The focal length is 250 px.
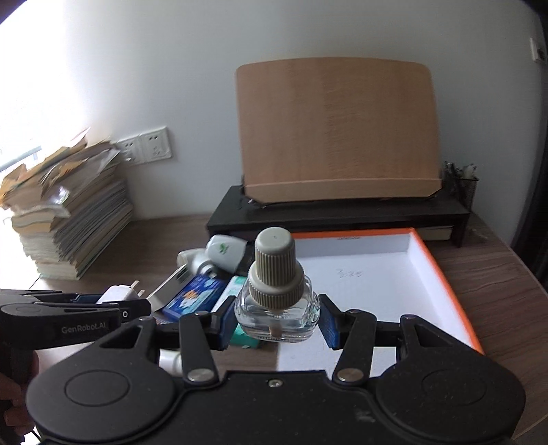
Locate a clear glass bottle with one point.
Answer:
(276, 308)

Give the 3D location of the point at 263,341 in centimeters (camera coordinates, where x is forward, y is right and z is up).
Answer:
(31.5, -1.5, -13.2)

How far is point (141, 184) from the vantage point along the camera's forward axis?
2.145 ft

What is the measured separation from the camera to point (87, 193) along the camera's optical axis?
20.18 inches

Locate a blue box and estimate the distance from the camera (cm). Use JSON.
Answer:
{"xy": [195, 296], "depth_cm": 35.5}

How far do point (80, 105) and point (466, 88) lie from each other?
108.5 centimetres

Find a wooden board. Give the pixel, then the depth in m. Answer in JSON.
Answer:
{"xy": [336, 130], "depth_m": 0.430}

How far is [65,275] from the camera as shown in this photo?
46.9 cm

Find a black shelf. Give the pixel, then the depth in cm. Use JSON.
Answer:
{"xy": [343, 212], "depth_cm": 42.7}

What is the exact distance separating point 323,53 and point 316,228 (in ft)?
1.297

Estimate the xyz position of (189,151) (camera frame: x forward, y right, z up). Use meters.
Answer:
(0.598, -0.214, 0.224)

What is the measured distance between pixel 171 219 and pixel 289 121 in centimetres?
42.7

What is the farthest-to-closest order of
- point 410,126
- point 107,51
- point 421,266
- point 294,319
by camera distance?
point 107,51
point 410,126
point 421,266
point 294,319

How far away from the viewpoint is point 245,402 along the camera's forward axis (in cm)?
4.9

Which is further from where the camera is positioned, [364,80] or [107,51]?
[107,51]

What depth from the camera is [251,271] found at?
4.30 inches

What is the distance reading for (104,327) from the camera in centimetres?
12.8

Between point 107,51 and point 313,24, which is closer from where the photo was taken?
point 313,24

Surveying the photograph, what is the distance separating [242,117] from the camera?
44.2 centimetres

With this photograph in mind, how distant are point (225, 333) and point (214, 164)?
1.880 ft

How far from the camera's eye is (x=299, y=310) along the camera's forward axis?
0.112m
